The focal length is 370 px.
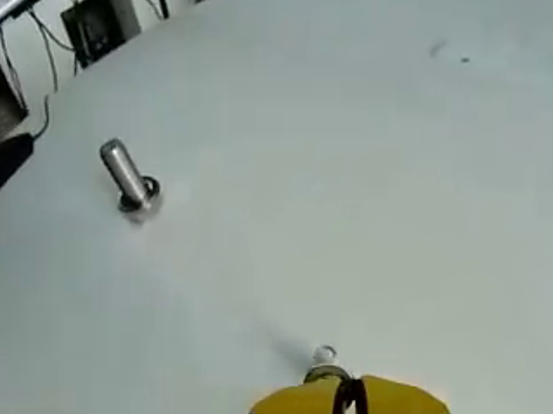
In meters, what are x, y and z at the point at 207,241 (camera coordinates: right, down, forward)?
(-0.048, 0.024, 0.251)

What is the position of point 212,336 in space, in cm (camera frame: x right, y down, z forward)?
(-4.0, 7.6, 20.7)

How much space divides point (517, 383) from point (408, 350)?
0.068m

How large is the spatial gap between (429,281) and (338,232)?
0.219 feet

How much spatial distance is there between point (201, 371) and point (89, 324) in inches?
3.72

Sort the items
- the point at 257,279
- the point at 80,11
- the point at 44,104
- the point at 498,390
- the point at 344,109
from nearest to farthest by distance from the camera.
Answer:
1. the point at 498,390
2. the point at 257,279
3. the point at 344,109
4. the point at 44,104
5. the point at 80,11

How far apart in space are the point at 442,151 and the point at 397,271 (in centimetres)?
11.6

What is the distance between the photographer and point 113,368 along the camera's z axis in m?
0.202

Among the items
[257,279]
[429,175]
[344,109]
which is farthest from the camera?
[344,109]

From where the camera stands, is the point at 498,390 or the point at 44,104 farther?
the point at 44,104

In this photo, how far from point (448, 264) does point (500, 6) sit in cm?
52.2

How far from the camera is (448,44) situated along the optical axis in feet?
1.248

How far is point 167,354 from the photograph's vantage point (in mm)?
204

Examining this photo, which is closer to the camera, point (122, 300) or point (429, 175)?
point (122, 300)

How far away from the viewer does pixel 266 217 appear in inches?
10.03

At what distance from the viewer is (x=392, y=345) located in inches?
7.29

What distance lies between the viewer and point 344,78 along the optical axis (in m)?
0.350

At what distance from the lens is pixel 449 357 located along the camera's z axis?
173mm

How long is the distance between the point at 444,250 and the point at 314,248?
0.276 feet

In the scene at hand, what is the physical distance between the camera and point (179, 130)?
33.6 centimetres

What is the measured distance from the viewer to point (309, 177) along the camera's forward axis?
0.272m

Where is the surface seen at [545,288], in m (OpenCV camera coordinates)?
(0.169, 0.052, 0.183)

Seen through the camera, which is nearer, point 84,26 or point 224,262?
point 224,262
